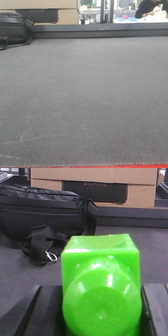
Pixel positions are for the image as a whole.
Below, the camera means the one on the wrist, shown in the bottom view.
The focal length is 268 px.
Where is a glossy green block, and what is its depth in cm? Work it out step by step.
Position in the image: (100, 265)
Edges: (62, 302), (141, 300)
Apparent size = sqrt((141 - 62)^2 + (302 - 300)^2) = 79 px
True size ≈ 2.6 cm
Depth = focal length * true size / apparent size = 268 * 2.6 / 79 = 8.8 cm
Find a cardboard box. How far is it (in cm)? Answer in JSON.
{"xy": [94, 172], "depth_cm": 93.7}
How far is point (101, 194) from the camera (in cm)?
96.2
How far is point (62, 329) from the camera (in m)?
0.09
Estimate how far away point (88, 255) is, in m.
0.09
